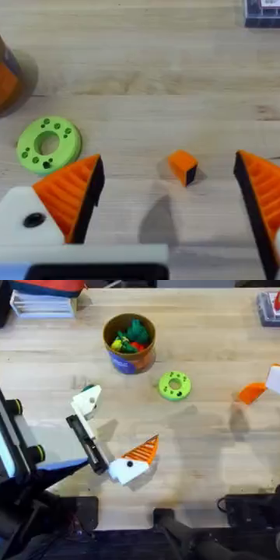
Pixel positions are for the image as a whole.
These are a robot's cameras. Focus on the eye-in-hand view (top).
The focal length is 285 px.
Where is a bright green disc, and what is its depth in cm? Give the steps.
Location: (46, 144)
Endpoints: (18, 158), (78, 128)
Size in pixels = √((78 - 18)² + (158 - 128)²) = 67 px
Actual size ≈ 9.4 cm
Distance = focal length × actual size / size in pixels = 285 × 9.4 / 67 = 40.0 cm
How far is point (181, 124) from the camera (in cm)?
44.0
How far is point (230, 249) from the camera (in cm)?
37.4
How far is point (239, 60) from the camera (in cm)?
47.8
